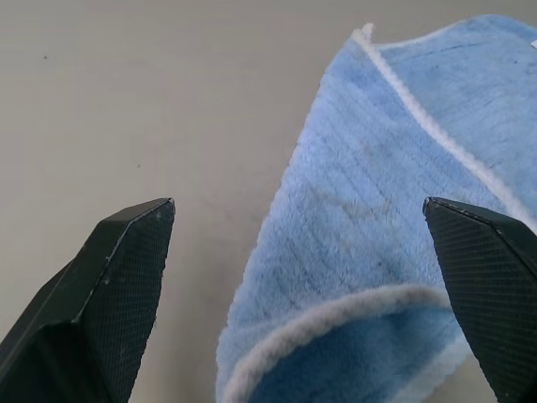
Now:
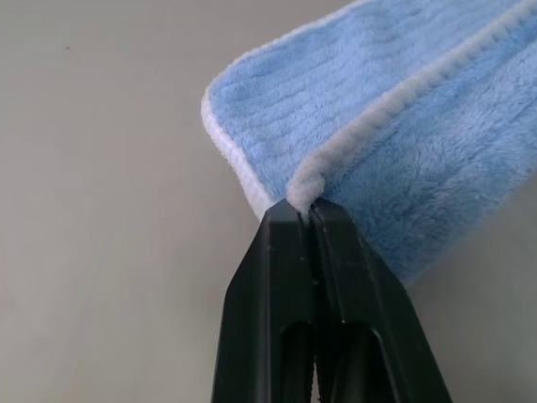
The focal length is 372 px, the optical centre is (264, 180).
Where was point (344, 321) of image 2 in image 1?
on the gripper
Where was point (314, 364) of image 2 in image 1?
on the gripper
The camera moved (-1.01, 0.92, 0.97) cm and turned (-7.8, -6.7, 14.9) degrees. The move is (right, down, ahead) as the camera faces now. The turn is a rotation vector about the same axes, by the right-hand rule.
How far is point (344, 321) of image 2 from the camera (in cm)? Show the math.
Match in image 1: it moves with the camera, so can't triangulate
Depth by eye ≈ 5.8 cm
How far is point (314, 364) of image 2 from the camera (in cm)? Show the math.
Match in image 1: it moves with the camera, so can't triangulate
Depth by eye ≈ 6.5 cm
